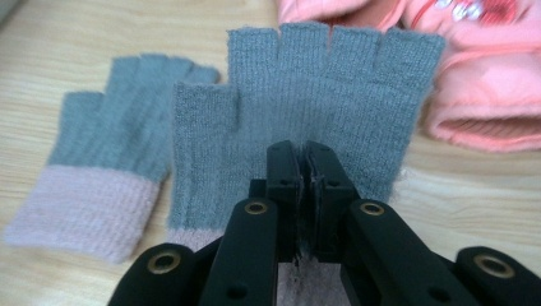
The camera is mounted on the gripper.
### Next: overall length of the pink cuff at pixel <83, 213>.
7.8 cm

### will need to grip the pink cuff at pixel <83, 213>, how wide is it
5.1 cm

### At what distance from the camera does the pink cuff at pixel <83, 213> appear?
16.3 cm

